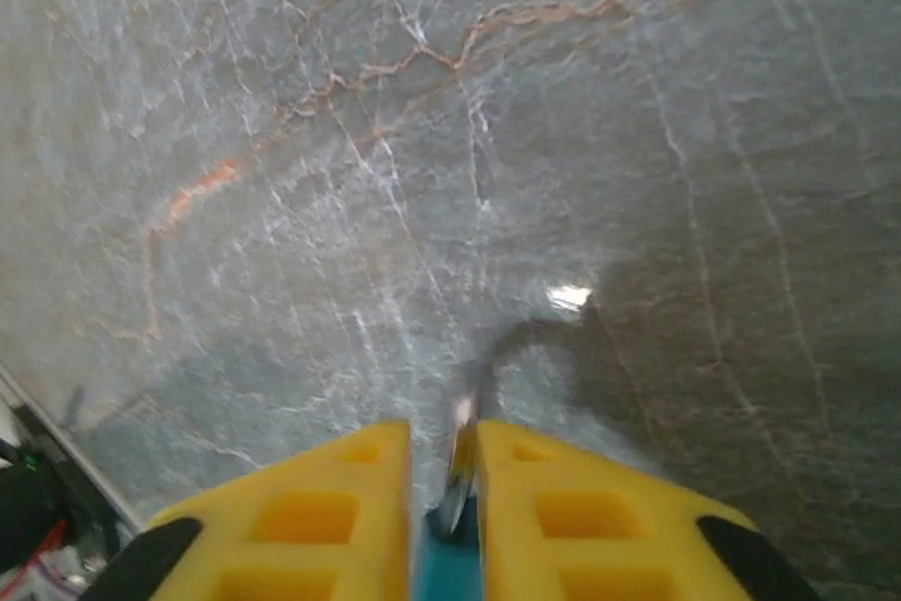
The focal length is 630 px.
In the wrist view, the vertical jog that puts the tool tip in line with the padlock @ 440,568 is two centimetres down.
